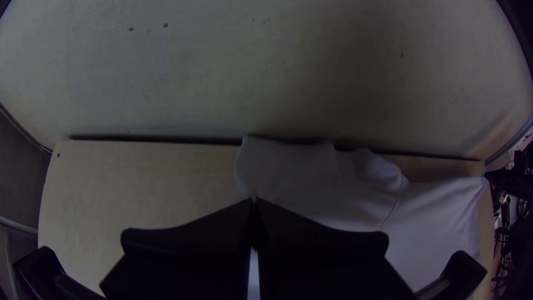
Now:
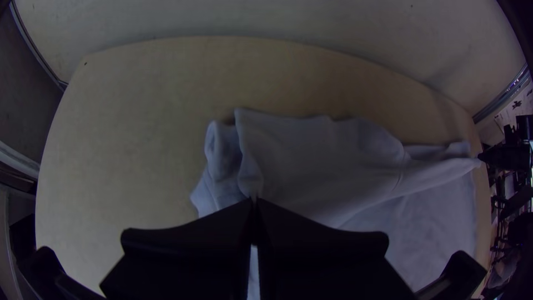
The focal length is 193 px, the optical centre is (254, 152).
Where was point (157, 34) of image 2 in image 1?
[131, 127]
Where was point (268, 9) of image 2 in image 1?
[278, 106]
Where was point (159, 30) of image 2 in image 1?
[131, 124]
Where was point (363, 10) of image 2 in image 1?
[408, 99]
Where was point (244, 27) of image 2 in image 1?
[243, 126]
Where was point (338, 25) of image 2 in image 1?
[371, 119]
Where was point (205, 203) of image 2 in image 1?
out of view
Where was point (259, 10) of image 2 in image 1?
[264, 108]
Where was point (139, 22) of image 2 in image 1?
[104, 113]
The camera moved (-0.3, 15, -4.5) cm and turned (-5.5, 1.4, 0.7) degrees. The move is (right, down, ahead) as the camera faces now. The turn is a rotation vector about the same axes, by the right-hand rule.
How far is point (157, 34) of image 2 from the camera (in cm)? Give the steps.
In image 1: (131, 127)
Lens distortion: too large to triangulate
Estimated depth ~ 24.9 cm
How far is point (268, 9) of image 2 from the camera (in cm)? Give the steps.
In image 1: (278, 106)
Lens distortion: too large to triangulate
Estimated depth ~ 22.9 cm
